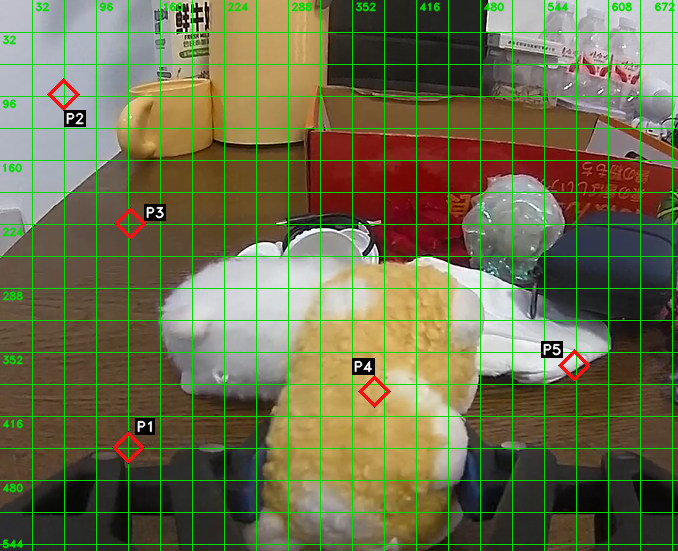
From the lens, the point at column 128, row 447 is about 6.6 in away.
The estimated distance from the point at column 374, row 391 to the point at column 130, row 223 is 11.8 in.
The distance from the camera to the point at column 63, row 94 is 28.8 in.
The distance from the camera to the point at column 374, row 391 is 4.4 in.
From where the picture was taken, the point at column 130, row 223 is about 13.9 in away.
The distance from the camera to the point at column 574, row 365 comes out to 7.7 in.
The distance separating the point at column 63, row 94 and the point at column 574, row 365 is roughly 34.5 in.
